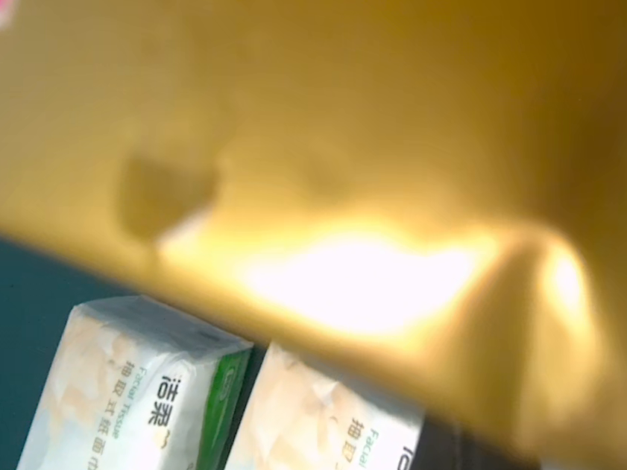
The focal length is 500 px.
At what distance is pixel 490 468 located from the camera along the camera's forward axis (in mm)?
71

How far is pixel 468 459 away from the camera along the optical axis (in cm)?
7.3

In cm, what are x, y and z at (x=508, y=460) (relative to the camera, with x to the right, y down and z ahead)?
(2.8, 3.0, 7.2)

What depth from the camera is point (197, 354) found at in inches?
11.27

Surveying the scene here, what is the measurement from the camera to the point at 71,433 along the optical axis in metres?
0.311

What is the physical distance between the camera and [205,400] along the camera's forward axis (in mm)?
297

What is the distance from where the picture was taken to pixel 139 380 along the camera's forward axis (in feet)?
0.954

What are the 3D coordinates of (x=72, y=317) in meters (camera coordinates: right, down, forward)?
(-0.120, 0.036, 0.322)

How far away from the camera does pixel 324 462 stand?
9.21 inches

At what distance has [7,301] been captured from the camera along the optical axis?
0.431 meters

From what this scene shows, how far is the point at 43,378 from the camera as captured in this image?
404 mm
